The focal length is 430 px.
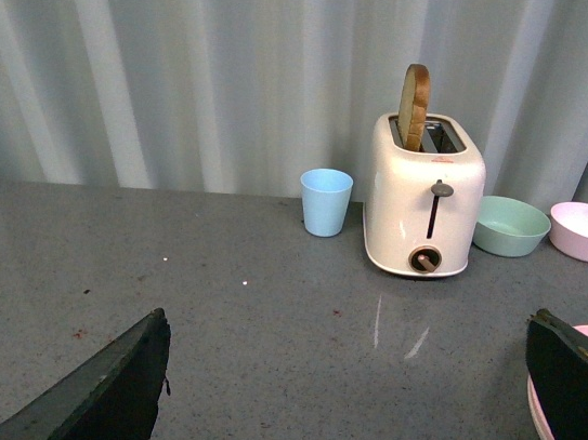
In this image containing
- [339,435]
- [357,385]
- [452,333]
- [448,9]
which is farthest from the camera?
[448,9]

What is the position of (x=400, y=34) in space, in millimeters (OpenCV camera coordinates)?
(151, -264, 615)

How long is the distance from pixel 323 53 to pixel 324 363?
0.441m

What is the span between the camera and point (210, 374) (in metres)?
0.427

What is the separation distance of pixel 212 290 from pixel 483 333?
1.068ft

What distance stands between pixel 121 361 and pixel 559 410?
0.087 metres

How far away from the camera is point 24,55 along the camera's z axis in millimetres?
673

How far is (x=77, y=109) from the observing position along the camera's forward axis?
2.461 feet

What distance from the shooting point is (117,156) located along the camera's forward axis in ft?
2.478

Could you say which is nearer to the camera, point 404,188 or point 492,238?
point 404,188

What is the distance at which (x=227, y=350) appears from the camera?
0.454m

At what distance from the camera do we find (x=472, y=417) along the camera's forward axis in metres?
0.384

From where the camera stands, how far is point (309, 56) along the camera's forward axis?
2.093 feet

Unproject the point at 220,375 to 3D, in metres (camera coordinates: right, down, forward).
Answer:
(-0.073, 0.155, 0.426)

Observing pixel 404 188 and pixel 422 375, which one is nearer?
pixel 422 375

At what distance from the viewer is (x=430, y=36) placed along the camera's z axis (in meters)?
0.620

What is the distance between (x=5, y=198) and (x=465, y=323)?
0.759 metres

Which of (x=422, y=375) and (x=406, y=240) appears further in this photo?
(x=406, y=240)

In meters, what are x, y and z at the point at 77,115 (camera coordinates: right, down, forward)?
(-0.371, -0.180, 0.754)

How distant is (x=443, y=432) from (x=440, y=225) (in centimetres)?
23.4

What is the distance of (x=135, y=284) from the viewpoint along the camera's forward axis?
0.549m

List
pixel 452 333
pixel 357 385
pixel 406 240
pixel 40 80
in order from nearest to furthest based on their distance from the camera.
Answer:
pixel 357 385, pixel 452 333, pixel 406 240, pixel 40 80

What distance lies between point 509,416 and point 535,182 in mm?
453
